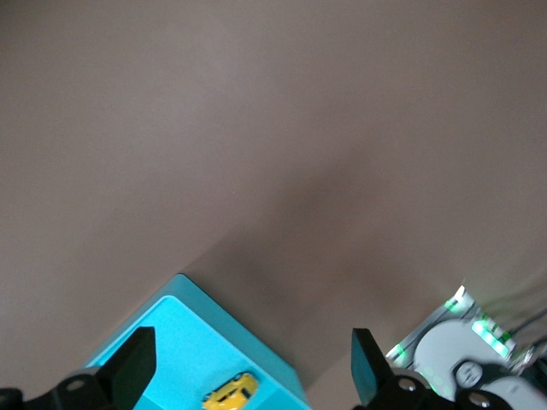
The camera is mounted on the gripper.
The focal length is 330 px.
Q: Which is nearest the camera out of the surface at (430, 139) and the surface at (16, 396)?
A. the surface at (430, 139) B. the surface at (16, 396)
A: B. the surface at (16, 396)
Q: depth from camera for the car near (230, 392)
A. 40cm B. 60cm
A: B. 60cm
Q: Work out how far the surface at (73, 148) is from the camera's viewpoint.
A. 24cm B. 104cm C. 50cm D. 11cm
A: C. 50cm
